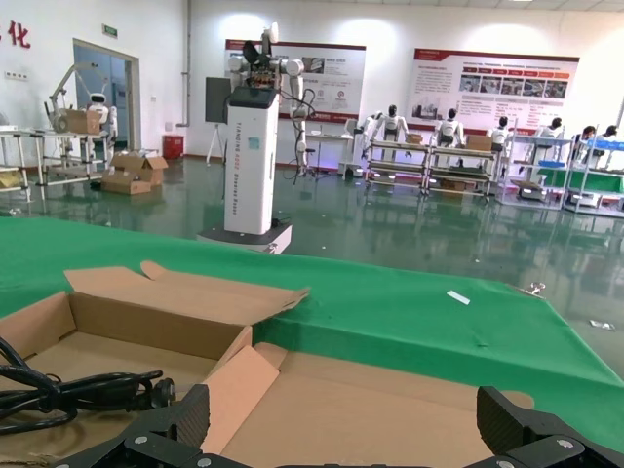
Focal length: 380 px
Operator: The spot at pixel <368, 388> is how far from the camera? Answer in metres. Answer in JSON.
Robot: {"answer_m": 0.425}
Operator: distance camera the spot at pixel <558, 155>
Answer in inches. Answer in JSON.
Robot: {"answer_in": 218.3}
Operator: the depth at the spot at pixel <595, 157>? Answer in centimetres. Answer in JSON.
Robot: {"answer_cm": 522.9}
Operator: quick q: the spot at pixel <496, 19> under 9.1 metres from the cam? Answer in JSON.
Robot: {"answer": true}
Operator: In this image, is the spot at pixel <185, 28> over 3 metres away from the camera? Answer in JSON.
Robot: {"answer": true}
